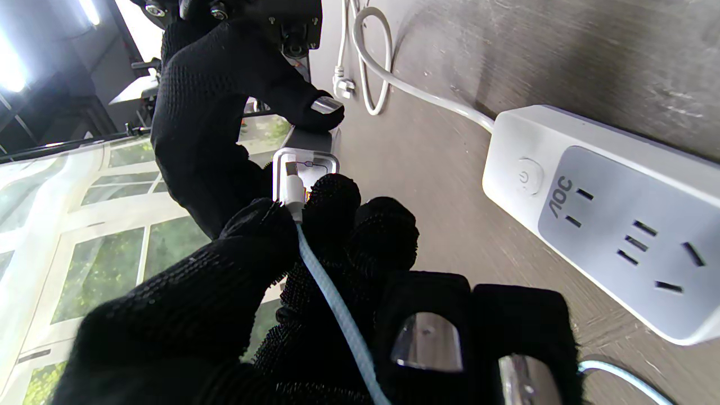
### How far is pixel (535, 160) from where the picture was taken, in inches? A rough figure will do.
5 in

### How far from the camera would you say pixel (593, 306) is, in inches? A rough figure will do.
6 in

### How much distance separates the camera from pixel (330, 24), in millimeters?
508 mm

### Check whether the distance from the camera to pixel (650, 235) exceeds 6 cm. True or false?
true

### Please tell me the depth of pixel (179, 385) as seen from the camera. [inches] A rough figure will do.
2 in

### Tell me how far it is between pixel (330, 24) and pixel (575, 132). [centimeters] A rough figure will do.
50 cm

